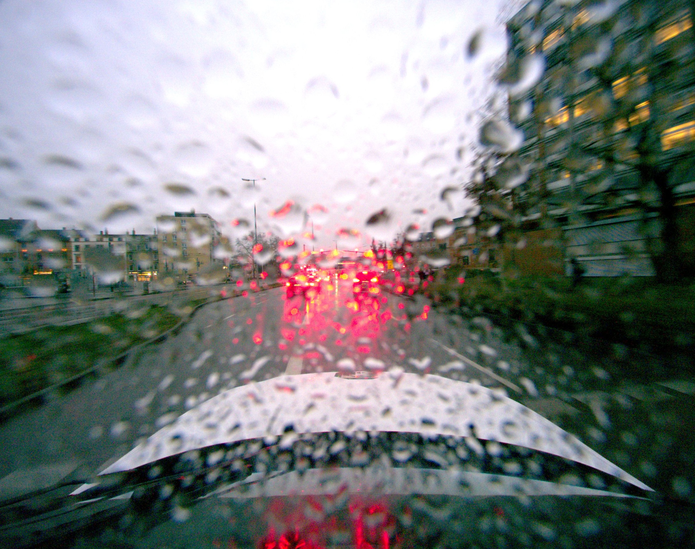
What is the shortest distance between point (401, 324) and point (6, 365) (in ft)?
80.5

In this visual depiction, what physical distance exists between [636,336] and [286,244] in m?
49.0

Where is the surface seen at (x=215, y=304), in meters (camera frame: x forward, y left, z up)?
(14.12, 7.45, -1.69)

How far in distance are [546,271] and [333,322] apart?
26.1 m

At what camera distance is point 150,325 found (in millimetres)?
8024

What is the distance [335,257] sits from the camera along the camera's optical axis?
51.8m

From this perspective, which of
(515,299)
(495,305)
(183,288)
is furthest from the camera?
(183,288)

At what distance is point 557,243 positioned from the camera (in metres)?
24.5

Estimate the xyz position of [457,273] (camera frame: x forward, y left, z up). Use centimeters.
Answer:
(2965, -1199, -4)

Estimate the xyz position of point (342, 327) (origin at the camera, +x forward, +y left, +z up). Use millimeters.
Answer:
(7319, 275, -1529)

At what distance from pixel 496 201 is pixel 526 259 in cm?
2327

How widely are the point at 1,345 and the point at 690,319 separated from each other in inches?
548

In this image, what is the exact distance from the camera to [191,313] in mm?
10476

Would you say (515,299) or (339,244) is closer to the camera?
(515,299)

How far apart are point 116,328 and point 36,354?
2766 millimetres

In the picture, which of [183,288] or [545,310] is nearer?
[545,310]

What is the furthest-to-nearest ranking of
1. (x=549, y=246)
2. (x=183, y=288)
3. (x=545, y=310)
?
(x=183, y=288) > (x=549, y=246) > (x=545, y=310)

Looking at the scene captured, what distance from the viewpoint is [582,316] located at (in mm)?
5728

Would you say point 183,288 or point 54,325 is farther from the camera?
point 183,288

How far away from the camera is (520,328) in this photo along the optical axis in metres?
7.54

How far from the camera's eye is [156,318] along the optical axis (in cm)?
945

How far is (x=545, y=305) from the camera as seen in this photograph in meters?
6.84

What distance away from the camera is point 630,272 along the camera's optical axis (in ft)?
66.0
